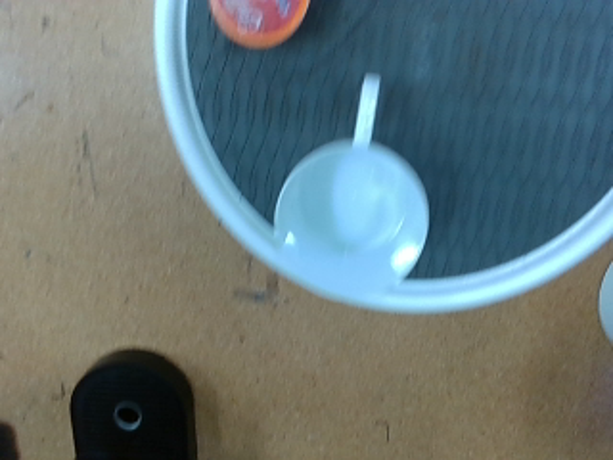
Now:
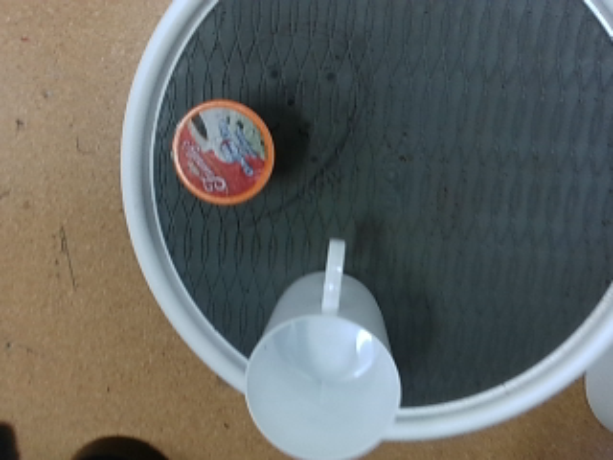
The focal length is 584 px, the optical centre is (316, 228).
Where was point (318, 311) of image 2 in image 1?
[351, 142]
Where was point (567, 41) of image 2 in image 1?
out of view
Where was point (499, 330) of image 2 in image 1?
[524, 199]
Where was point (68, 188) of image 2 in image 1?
[91, 92]
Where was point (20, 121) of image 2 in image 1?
[46, 19]
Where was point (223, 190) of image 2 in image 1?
[257, 30]
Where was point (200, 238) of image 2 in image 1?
[229, 100]
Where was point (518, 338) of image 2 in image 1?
[543, 207]
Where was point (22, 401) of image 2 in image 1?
[39, 310]
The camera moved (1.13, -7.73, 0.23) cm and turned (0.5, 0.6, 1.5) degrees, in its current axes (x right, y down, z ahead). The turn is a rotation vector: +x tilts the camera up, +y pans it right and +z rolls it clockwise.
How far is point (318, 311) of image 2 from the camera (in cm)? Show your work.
In image 1: (351, 142)
Lens distortion: small
Corrected for the turn = (351, 142) rotated by (-0.5, -0.6, -1.5) degrees = (343, 146)
Shift in y = 146 - 311 = -165 px
Pixels from centre = 146 - 228 = -82 px
Depth = (focal length * move down - pixels from centre * move ahead) / shift = (584 * (-7.73) - (-82) * 0.23) / (-165) = (-4514.32 - (-18.86)) / (-165) = -4495.46 / (-165) = 27.2 cm
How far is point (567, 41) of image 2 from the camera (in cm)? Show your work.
In image 1: out of view, so can't triangulate
Depth by eye ~ 30.2 cm
